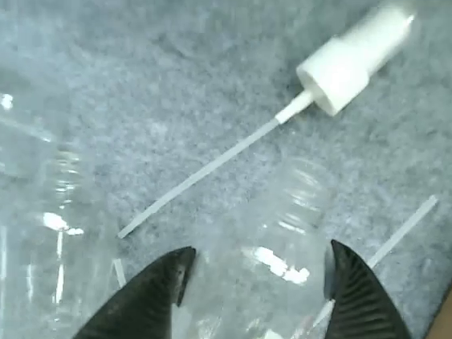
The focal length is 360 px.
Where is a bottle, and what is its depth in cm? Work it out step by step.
Position in the image: (62, 249)
Edge pixels: (7, 260), (110, 267)
Size in the image = sqrt((110 - 7)^2 + (267 - 260)^2) = 103 px
Actual size: about 4.9 cm
Distance from the camera = focal length * actual size / size in the image = 360 * 4.9 / 103 = 17.1 cm
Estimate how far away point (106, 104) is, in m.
0.152
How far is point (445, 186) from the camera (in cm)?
16.1
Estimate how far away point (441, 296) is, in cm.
17.5
